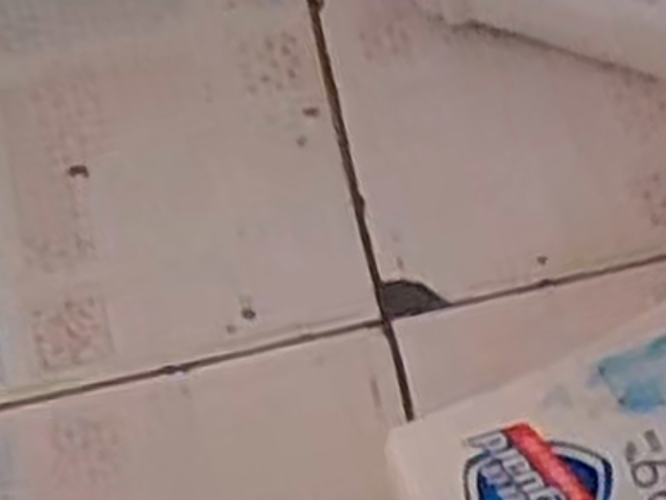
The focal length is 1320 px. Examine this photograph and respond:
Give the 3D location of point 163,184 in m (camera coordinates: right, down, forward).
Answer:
(-0.059, -0.023, 0.486)

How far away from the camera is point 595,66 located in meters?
0.47

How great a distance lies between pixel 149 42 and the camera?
0.50 metres

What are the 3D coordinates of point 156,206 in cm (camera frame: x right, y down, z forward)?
(-6.2, -1.5, 48.3)

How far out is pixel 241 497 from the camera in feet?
1.46

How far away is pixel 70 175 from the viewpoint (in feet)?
1.58

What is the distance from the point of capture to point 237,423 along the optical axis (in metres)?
0.45

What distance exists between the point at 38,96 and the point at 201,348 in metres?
0.11

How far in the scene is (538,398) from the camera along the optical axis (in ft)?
1.29

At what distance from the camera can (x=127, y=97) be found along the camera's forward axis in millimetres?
493

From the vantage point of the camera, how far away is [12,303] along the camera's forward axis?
18.76 inches

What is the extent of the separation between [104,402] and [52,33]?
0.453 feet

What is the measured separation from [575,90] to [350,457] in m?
0.16

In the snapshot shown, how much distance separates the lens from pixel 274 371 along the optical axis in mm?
457

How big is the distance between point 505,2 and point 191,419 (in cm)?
18.2

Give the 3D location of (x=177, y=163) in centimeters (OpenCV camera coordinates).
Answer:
(-5.5, -3.1, 48.9)

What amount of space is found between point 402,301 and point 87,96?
137mm
